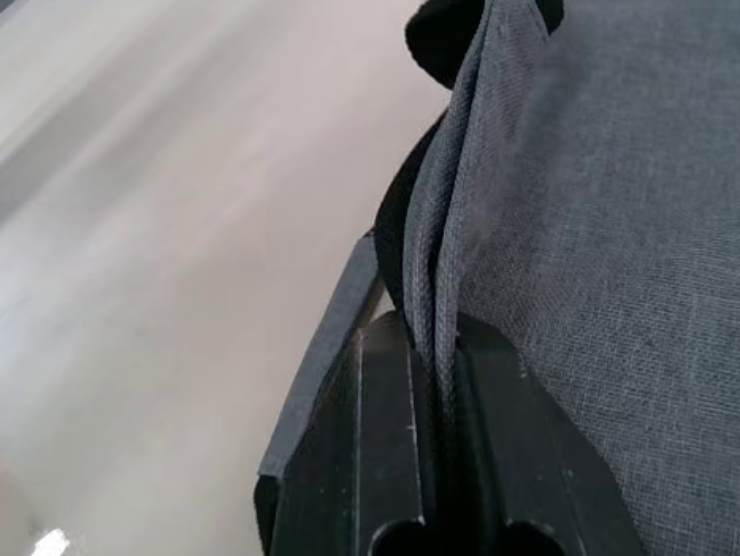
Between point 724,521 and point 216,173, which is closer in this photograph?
point 724,521

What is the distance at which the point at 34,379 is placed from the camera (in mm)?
266

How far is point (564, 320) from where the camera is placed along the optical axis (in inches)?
4.11

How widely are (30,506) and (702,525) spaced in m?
0.23

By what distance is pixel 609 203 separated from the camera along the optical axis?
11.8 centimetres

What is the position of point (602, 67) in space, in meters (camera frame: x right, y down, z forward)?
(0.055, -0.050, 0.146)

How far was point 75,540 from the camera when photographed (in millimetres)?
209

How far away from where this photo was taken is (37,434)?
24.5 centimetres

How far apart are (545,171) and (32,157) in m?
0.37

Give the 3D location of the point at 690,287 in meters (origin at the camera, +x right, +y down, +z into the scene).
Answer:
(0.053, 0.002, 0.102)

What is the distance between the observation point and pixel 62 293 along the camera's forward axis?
11.57 inches

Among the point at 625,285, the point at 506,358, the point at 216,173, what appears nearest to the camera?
the point at 506,358

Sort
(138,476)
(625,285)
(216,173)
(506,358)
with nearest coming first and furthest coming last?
(506,358) < (625,285) < (138,476) < (216,173)

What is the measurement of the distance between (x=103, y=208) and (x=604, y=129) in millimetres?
269

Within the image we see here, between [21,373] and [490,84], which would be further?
[21,373]

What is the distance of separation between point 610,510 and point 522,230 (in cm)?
6.7

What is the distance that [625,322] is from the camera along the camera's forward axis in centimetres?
10.1

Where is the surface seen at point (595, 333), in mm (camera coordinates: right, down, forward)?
(37, 9, 102)

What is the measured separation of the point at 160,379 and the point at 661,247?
0.19m

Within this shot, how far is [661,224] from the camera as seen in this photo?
0.368ft

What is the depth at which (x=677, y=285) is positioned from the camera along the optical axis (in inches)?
4.05

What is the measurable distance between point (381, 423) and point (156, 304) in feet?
0.71

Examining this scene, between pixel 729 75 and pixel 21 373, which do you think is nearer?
pixel 729 75
